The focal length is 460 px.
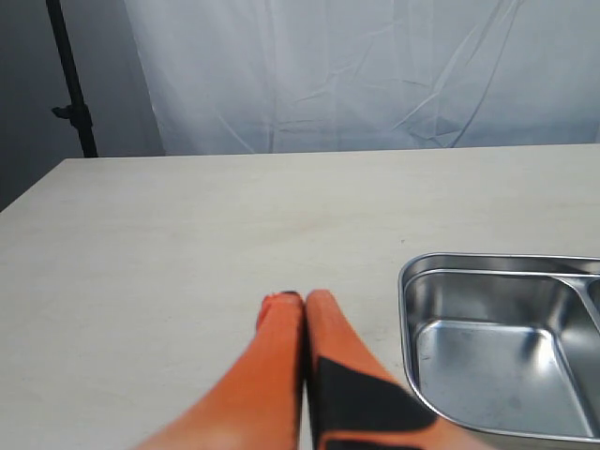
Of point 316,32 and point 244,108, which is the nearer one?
point 316,32

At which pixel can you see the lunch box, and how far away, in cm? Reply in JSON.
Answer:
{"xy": [405, 282], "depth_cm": 34.5}

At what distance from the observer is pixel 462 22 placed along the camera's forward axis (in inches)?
25.55

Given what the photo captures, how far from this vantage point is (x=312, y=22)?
0.664 meters

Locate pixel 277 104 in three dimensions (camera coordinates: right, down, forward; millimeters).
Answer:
(-34, -158, 732)

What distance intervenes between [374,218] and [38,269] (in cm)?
35.9

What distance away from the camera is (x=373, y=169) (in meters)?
0.629

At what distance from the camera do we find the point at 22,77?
0.797 meters

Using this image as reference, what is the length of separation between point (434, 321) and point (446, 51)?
0.439m

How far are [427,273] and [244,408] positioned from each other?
30.5 cm

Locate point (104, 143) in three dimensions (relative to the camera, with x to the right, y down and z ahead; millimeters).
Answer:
(-334, -104, 798)

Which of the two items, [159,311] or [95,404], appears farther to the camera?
[159,311]

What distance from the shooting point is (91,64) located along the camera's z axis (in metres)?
0.728

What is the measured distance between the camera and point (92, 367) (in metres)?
0.365

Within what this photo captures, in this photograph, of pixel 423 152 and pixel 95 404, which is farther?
pixel 423 152

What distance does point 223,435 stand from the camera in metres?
0.060

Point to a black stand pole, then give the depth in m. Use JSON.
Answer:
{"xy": [70, 76], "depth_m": 0.678}

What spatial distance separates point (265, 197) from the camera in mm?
580

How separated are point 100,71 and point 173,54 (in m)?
0.125
